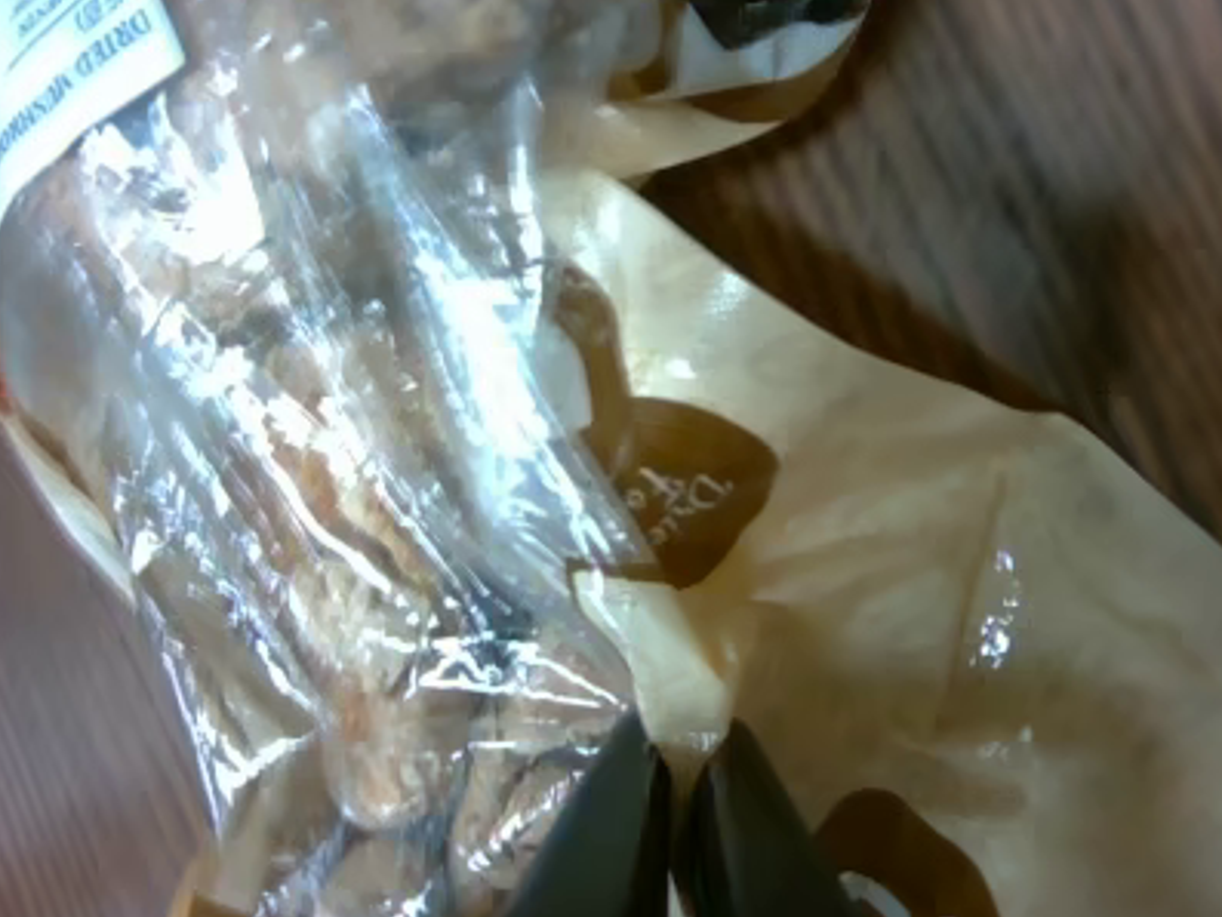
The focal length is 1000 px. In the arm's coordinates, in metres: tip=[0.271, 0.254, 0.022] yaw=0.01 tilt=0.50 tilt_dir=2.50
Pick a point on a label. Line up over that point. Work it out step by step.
Label: at (69, 41)
Going straight down, the gripper lands at: (746, 697)
Offset right in the picture ≈ -0.091 m
Offset up in the picture ≈ 0.078 m
Picture right, in the arm's axes = (cos(yaw), sin(yaw)) = (cos(0.01), sin(0.01)) = (1.000, 0.010)
Picture up, in the arm's axes = (-sin(yaw), cos(yaw)) = (-0.010, 1.000)
Move = offset right × picture right + offset up × picture up = -0.091 × (1.000, 0.010) + 0.078 × (-0.010, 1.000) = (-0.092, 0.077) m
New position = tip + move = (0.271, 0.254) + (-0.092, 0.077) = (0.179, 0.331) m
Length of the move = √((-0.092)² + 0.077²) = 0.120 m
Already lined up (within 0.02 m)? 0.120 ≥ 0.02, so no
